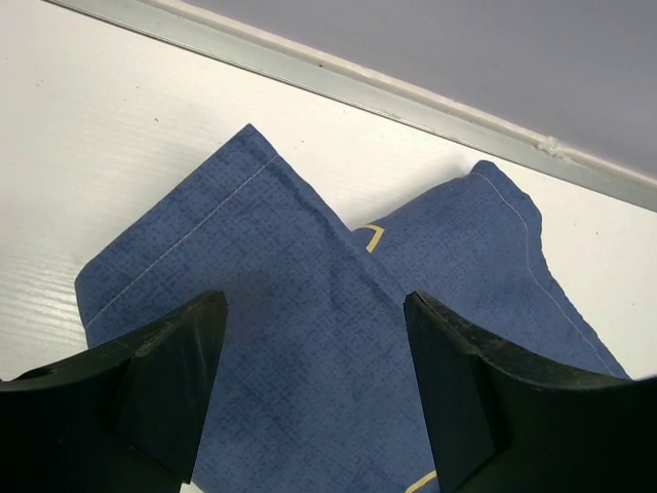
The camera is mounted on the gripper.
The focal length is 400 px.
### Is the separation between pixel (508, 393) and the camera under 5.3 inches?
Yes

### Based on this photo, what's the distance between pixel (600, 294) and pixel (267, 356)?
10.8 inches

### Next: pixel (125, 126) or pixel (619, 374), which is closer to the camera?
Pixel (125, 126)

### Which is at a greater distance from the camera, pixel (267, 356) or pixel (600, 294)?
Pixel (600, 294)

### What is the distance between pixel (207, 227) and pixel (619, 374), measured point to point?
12.6 inches

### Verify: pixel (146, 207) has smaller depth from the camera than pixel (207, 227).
No

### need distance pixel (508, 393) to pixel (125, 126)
9.5 inches

